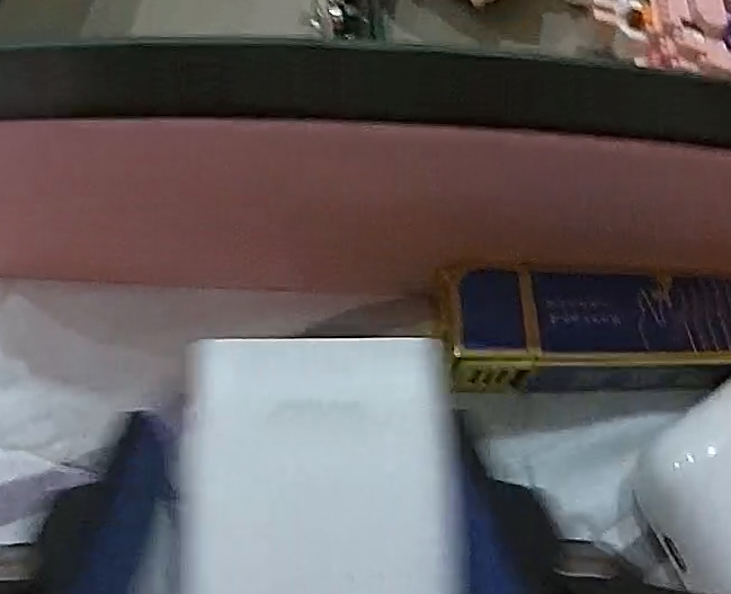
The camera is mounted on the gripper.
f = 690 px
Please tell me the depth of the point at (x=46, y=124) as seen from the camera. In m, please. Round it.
0.10 m
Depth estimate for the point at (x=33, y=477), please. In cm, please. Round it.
11 cm
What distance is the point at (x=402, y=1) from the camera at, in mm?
183 mm
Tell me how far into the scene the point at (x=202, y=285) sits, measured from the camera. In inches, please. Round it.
5 in
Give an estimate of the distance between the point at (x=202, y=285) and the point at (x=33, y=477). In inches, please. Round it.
2 in
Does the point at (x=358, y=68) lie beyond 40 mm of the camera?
yes
